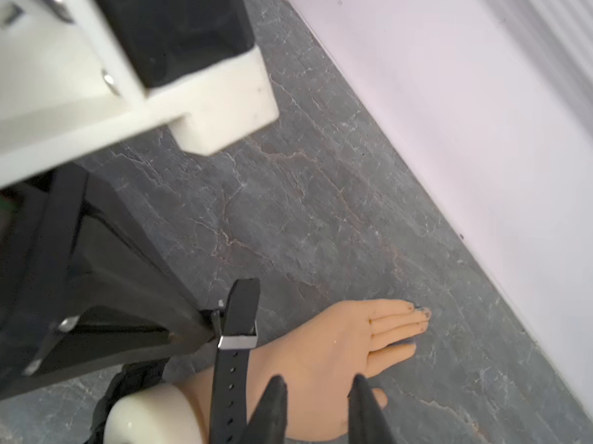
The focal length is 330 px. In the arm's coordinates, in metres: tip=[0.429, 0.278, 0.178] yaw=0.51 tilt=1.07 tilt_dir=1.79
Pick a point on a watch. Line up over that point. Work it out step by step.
Watch: at (230, 382)
Where the gripper would land: (246, 404)
Gap right in the image ≈ -0.009 m
Gap up in the image ≈ 0.007 m
Image right, in the arm's axes = (cos(yaw), sin(yaw)) = (cos(0.51), sin(0.51)) = (0.873, 0.488)
Image up, in the arm's axes = (-sin(yaw), cos(yaw)) = (-0.488, 0.873)
Move = gap right × image right + gap up × image up = -0.009 × (0.873, 0.488) + 0.007 × (-0.488, 0.873) = (-0.011, 0.002) m
Target = tip + move = (0.429, 0.278) + (-0.011, 0.002) = (0.418, 0.280) m
Length of the move = √((-0.011)² + 0.002²) = 0.011 m
Lined up to begin with (within 0.02 m)? 0.011 < 0.02, so yes
